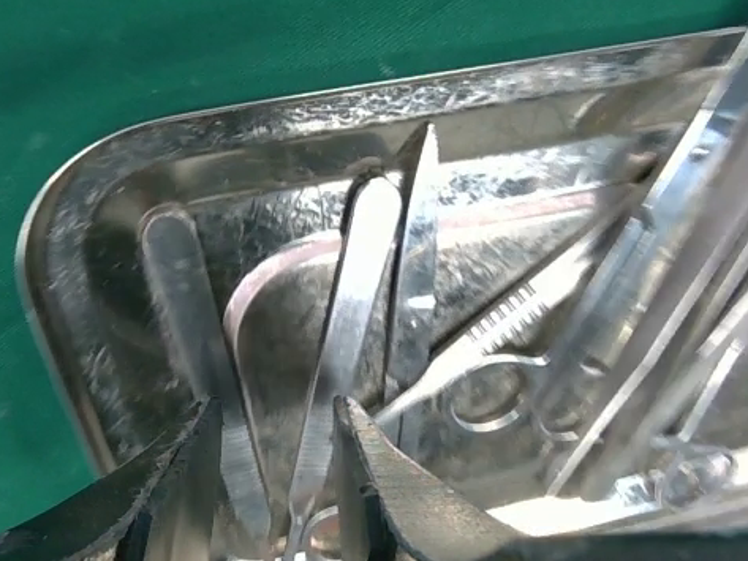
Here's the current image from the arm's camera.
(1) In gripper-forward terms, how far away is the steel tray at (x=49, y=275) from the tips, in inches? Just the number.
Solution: 0.5
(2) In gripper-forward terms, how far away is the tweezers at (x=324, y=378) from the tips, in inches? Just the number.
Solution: 0.4
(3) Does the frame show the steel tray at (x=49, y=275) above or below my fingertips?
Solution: Above
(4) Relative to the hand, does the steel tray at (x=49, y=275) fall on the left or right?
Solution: left
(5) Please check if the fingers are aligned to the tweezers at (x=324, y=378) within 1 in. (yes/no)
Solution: Yes
